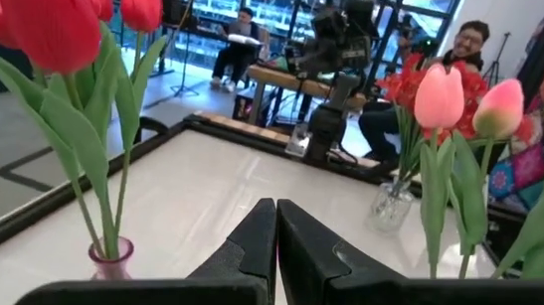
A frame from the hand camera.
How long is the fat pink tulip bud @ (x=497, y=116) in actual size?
Approximately 5 centimeters.
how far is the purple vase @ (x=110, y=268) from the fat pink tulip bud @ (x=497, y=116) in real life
Around 35 centimeters.
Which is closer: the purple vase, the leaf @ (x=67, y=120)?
That's the leaf.
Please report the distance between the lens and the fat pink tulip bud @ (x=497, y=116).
Roughly 26 centimeters.
